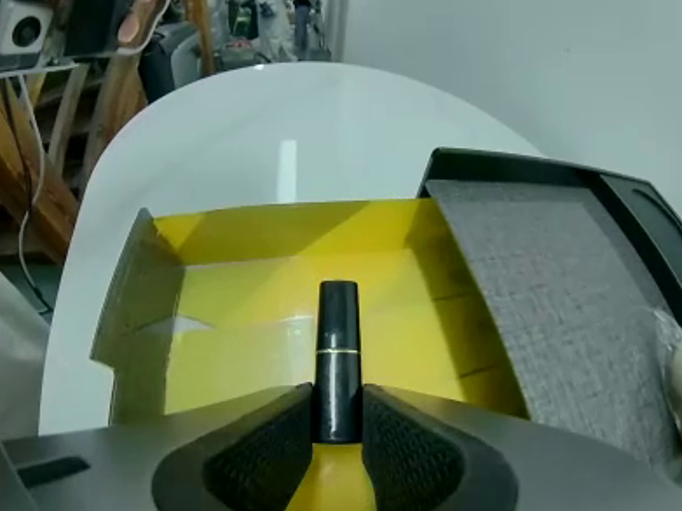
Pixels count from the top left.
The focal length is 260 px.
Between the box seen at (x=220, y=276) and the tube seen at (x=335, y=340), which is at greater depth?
The box.
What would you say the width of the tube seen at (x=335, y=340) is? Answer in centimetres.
Roughly 2.1 cm.
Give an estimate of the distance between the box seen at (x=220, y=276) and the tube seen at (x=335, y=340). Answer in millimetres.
Roughly 84 mm.
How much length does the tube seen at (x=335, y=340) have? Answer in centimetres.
Roughly 7.8 cm.
